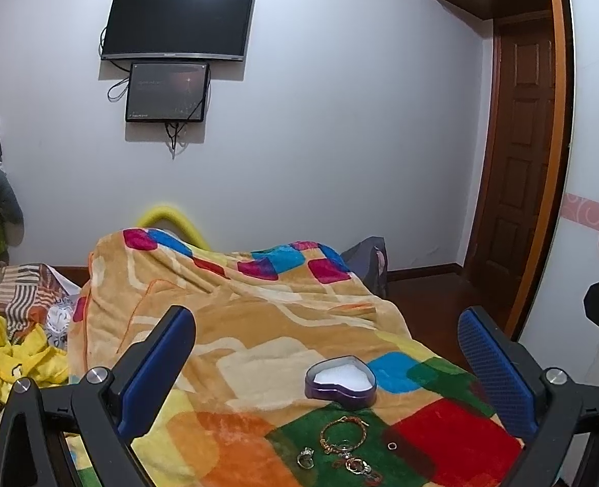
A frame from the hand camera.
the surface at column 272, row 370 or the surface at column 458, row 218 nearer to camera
The surface at column 272, row 370 is closer.
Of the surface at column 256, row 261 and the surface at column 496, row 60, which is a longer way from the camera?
The surface at column 496, row 60 lies farther out.
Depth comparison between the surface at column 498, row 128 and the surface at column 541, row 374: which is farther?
The farther one is the surface at column 498, row 128.
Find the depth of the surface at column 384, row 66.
5.2 ft.
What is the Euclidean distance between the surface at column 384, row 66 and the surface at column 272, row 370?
Just about 5.7 ft.
